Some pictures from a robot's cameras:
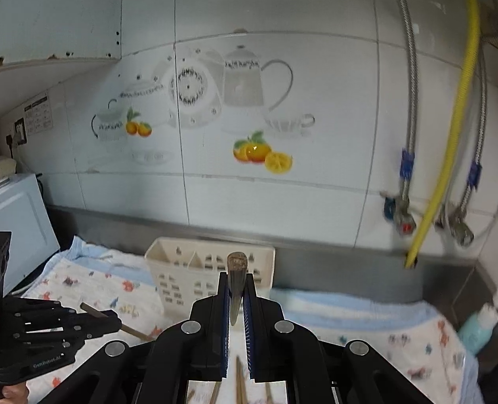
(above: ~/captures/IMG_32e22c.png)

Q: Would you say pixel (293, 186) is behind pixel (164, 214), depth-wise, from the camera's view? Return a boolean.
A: False
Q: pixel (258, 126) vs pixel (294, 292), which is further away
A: pixel (294, 292)
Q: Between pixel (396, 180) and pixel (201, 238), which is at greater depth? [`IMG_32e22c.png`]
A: pixel (201, 238)
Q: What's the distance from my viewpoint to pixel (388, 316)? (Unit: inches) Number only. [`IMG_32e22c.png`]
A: 15.3
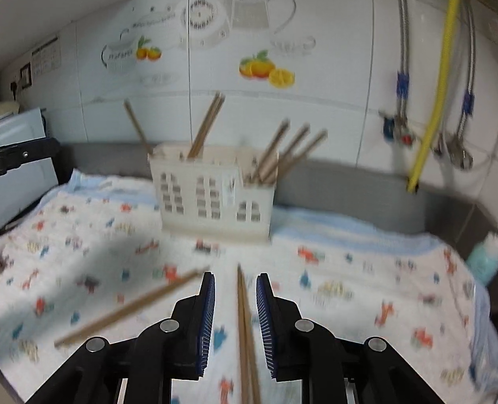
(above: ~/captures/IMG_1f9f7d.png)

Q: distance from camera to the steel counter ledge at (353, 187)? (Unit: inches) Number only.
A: 16.9
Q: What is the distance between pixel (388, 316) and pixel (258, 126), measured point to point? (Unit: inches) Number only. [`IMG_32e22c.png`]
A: 17.0
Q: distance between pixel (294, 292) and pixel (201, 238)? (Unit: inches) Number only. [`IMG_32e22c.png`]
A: 8.4
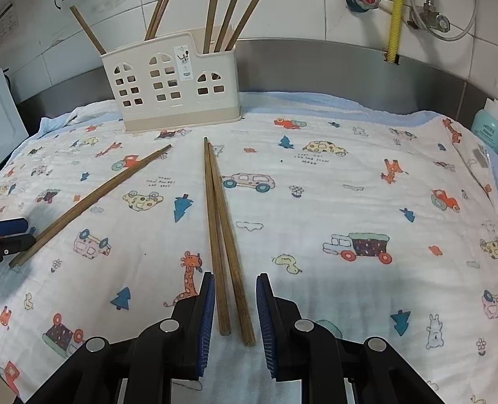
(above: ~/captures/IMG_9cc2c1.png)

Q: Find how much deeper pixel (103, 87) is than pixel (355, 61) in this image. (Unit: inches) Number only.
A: 3.2
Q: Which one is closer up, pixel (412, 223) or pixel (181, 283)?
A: pixel (181, 283)
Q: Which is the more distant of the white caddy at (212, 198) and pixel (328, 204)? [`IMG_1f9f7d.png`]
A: pixel (328, 204)
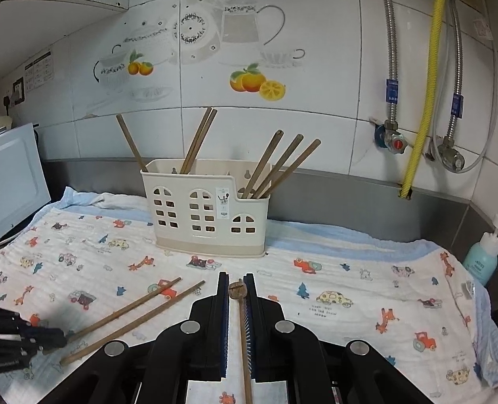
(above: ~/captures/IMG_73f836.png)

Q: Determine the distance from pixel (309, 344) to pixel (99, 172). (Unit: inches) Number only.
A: 24.1
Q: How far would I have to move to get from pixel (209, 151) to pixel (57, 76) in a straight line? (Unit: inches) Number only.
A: 19.6
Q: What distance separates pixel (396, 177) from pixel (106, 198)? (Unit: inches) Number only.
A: 25.1
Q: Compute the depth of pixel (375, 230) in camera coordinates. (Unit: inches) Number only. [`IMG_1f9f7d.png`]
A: 17.5
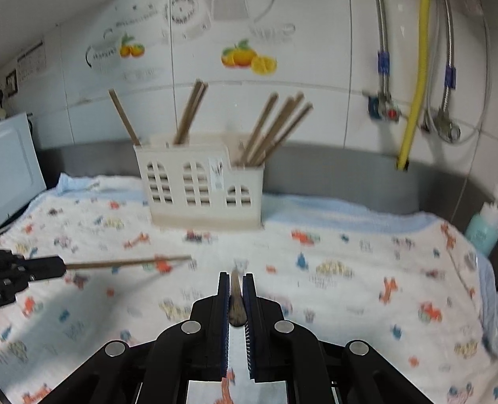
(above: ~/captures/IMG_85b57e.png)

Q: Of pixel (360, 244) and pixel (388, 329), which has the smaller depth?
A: pixel (388, 329)
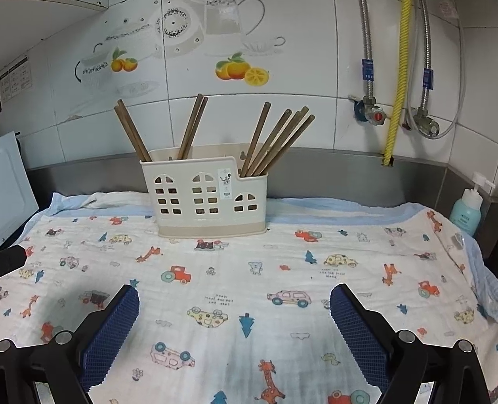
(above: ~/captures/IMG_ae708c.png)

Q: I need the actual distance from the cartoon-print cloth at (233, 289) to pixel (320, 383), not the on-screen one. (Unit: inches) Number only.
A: 6.5
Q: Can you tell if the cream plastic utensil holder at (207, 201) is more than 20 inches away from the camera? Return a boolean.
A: False
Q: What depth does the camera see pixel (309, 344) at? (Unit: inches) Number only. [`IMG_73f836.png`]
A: 2.6
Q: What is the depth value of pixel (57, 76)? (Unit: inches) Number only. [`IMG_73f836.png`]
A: 17.4
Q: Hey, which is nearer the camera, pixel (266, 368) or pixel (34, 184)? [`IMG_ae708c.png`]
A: pixel (266, 368)
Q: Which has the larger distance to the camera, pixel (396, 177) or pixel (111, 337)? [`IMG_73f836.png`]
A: pixel (396, 177)
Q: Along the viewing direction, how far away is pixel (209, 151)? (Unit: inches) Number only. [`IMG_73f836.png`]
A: 18.8
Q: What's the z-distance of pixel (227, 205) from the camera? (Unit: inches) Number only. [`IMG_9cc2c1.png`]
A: 8.5
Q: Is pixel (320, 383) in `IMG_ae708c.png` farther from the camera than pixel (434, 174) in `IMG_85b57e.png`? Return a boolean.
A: False
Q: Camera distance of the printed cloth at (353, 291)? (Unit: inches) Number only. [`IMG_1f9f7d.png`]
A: 12.4
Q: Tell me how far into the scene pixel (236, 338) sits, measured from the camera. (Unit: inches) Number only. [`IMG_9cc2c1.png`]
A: 5.1
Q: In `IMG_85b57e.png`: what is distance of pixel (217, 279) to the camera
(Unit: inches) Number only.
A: 11.8
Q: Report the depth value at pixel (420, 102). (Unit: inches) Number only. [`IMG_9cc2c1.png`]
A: 14.0
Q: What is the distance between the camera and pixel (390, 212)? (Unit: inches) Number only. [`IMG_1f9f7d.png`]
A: 16.9
